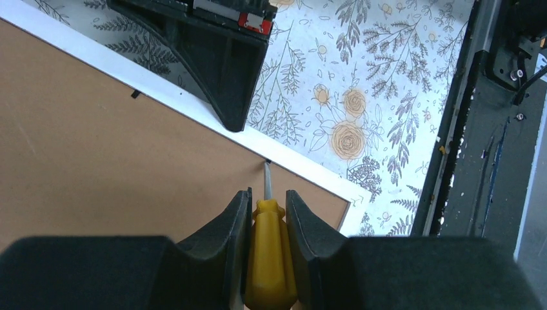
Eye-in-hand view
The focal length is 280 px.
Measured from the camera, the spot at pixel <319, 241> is 77 mm away.
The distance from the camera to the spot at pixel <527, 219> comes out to 355 mm.
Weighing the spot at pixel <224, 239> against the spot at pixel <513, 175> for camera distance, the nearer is the spot at pixel <224, 239>.
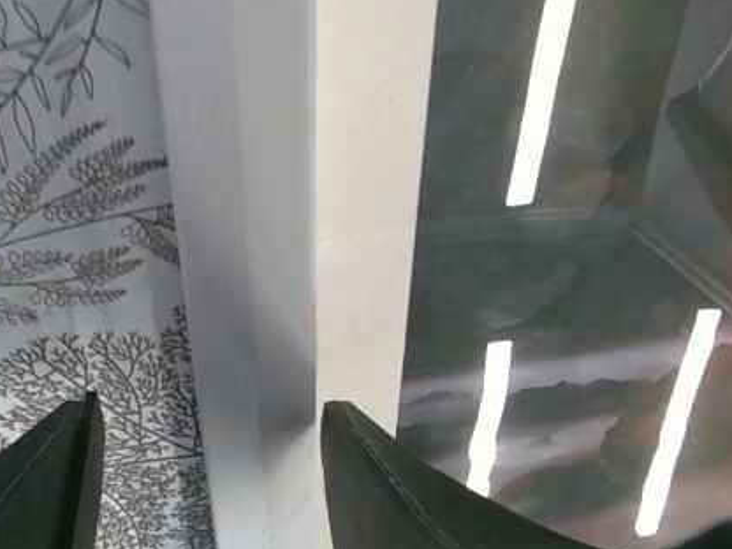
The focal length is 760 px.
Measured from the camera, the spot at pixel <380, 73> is 132 mm away.
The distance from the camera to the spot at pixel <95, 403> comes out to 145 mm.
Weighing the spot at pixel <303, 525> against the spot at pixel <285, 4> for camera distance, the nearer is the spot at pixel <285, 4>.
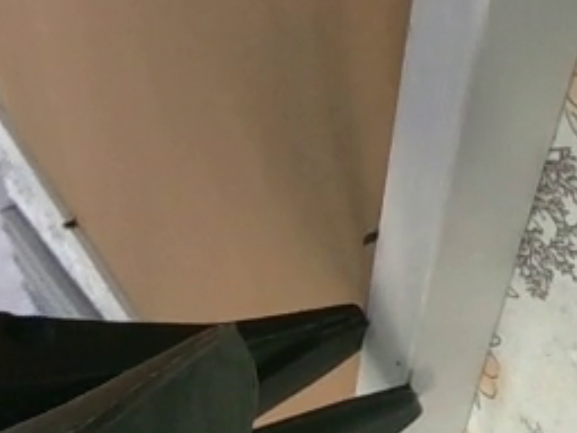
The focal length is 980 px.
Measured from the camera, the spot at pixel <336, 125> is 227 mm away.
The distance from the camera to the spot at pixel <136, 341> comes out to 203 mm.
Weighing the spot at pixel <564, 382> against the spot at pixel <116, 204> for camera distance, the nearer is the spot at pixel <564, 382>.
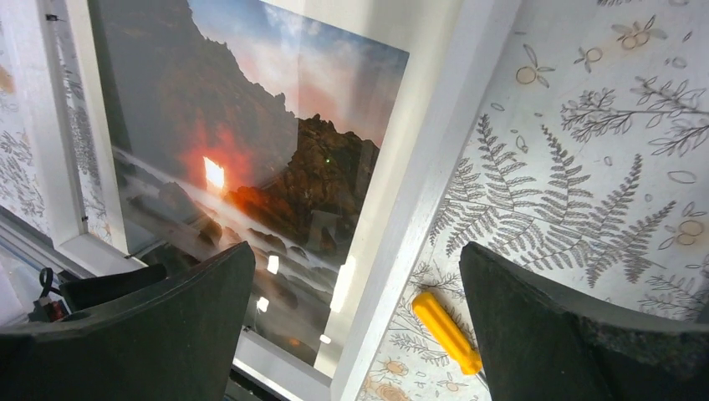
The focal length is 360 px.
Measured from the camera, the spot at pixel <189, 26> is 242 mm away.
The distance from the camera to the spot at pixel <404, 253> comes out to 235 mm.
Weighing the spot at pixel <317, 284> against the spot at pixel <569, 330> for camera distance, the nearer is the spot at pixel <569, 330>.
